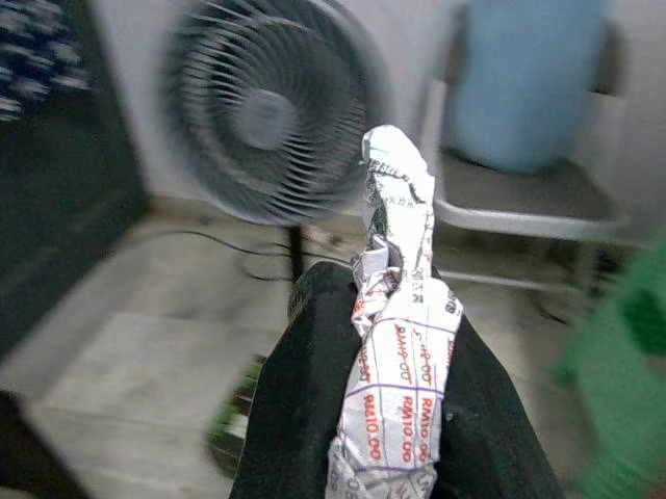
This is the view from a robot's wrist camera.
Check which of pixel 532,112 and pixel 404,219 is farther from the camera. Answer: pixel 532,112
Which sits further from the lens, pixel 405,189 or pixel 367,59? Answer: pixel 367,59
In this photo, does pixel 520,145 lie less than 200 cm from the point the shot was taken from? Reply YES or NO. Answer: YES
